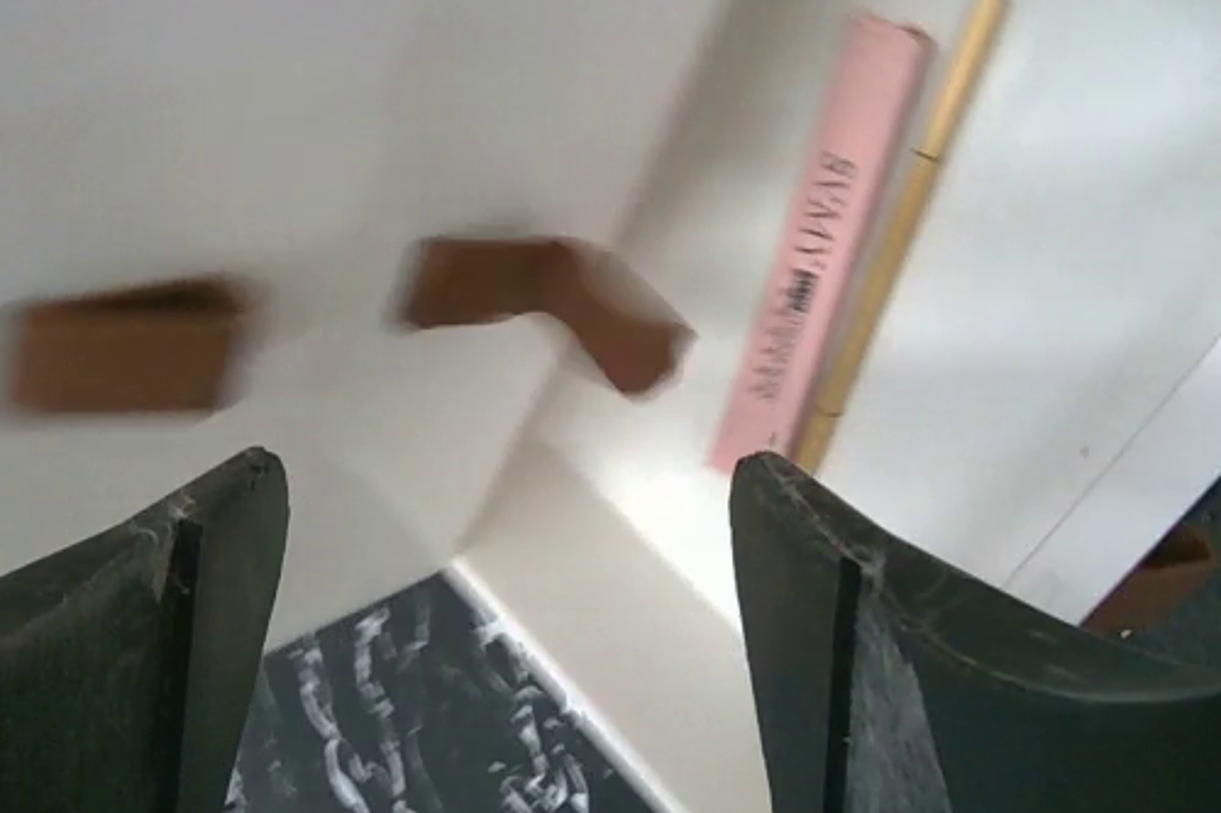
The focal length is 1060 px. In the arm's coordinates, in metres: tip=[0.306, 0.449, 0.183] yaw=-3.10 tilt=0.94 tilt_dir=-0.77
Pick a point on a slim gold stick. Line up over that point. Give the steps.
Slim gold stick: at (992, 3)
Where the gripper would land: (975, 295)
Gap right in the image ≈ -0.002 m
Gap up in the image ≈ 0.072 m
Image right, in the arm's axes = (cos(yaw), sin(yaw)) = (cos(-3.10), sin(-3.10)) = (-0.999, -0.042)
Image up, in the arm's axes = (-sin(yaw), cos(yaw)) = (0.042, -0.999)
Move = gap right * image right + gap up * image up = -0.002 * (-0.999, -0.042) + 0.072 * (0.042, -0.999) = (0.005, -0.072) m
Goal = tip + move = (0.306, 0.449) + (0.005, -0.072) = (0.311, 0.377) m
Distance to move = sqrt(0.005^2 + (-0.072)^2) = 0.072 m
Lined up before the move (within 0.02 m)? 0.072 >= 0.02, so no
